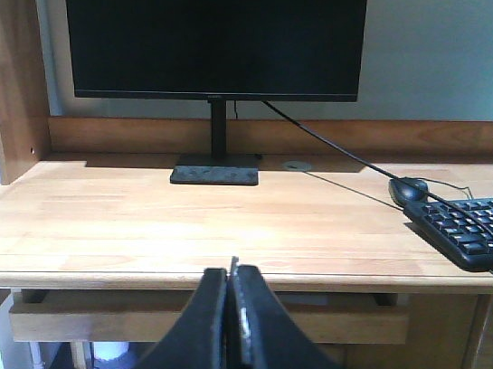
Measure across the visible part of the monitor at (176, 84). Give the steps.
Real size ≈ 53.0 cm
Edge pixels: (74, 84), (358, 84)
Size in the image = 358 - 74 = 284 px
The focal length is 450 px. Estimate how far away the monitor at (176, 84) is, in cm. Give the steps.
Distance = focal length × real size / size in the image = 450 × 53.0 / 284 = 84.0 cm
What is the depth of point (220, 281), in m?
0.104
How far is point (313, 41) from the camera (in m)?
0.814
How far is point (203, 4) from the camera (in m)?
0.799
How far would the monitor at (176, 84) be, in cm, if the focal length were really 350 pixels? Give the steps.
Distance = focal length × real size / size in the image = 350 × 53.0 / 284 = 65.3 cm
